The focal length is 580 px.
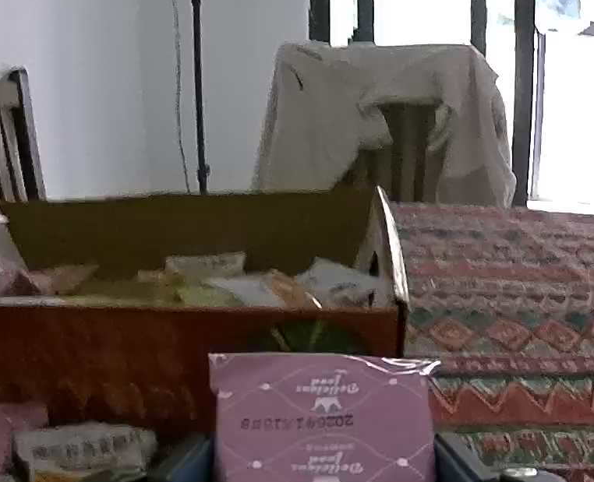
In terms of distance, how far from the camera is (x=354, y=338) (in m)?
0.221

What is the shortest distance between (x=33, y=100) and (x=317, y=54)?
709mm

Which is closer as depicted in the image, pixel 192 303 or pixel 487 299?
pixel 192 303

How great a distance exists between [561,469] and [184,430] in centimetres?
16.8

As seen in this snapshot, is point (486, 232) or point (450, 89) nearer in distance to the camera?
point (486, 232)

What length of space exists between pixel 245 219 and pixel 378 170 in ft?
2.740

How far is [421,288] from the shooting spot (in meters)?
0.433

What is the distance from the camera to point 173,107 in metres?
2.000

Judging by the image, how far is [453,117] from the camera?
1154mm

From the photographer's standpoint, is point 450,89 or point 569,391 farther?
point 450,89

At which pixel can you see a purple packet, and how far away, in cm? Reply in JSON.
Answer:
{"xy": [323, 448], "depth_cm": 12.7}

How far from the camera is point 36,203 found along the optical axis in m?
0.465

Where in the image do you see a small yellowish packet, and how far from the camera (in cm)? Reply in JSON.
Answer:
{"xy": [83, 452], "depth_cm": 21.9}

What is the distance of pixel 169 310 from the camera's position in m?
0.224

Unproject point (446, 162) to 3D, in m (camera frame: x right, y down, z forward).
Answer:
(0.309, -0.168, 1.180)

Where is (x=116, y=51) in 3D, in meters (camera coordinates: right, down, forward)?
(-0.588, -0.628, 1.768)

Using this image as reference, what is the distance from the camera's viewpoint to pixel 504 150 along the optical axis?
1152 mm

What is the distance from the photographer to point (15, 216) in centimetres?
46.8

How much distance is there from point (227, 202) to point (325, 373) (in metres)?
0.311
